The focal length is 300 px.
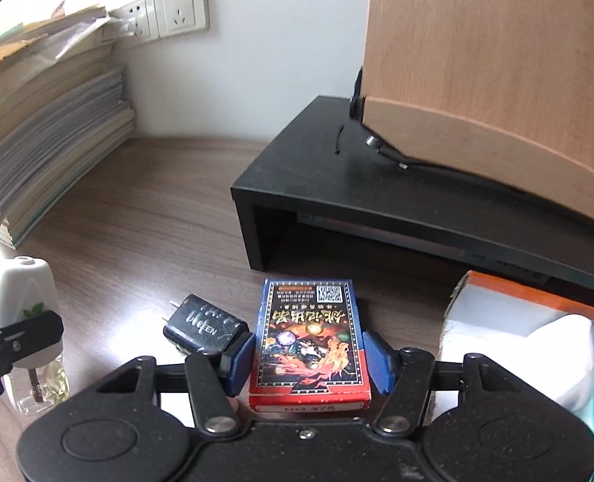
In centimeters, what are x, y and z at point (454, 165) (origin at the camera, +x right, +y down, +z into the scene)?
(10.1, -5.1, 16.9)

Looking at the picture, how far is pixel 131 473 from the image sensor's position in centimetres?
3.4

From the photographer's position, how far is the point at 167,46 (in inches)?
12.91

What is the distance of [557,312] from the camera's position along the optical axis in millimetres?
135

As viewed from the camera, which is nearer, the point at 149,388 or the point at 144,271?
the point at 149,388

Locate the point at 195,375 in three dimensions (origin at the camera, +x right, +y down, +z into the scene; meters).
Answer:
(-0.030, 0.038, 0.077)

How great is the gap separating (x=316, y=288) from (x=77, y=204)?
34.3cm

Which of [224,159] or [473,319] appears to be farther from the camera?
[224,159]

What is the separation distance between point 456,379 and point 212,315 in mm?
140

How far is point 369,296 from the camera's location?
20.3 cm

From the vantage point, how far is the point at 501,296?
14.9cm

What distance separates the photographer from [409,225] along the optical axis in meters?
0.151

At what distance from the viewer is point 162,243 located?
0.824 ft

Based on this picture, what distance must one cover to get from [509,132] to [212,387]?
21.0 centimetres

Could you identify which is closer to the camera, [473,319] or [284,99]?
[473,319]

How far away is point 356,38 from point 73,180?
428mm

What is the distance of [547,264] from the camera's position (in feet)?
0.422

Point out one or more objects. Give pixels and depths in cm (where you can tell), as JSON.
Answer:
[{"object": "wooden panel", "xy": [505, 79], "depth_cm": 13.9}, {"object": "orange-edged white box", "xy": [545, 306], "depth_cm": 13.7}, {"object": "black charger", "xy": [204, 330], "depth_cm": 16.4}, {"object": "white adapter", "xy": [561, 346]}, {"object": "black monitor riser", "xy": [385, 195], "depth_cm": 16.4}]
